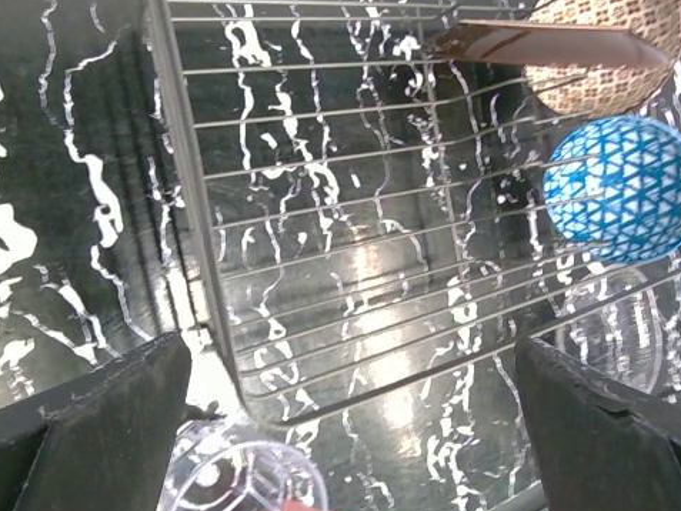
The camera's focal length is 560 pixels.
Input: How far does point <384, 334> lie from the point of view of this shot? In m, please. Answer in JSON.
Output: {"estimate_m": 0.412}
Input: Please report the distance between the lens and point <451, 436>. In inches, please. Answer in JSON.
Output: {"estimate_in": 17.4}
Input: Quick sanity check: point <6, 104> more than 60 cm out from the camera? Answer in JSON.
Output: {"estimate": false}
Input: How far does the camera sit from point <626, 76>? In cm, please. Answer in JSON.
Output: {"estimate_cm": 39.5}
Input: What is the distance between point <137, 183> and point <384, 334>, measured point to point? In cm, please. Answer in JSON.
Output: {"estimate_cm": 19.9}
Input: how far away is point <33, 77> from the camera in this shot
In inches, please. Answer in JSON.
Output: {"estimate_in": 12.2}
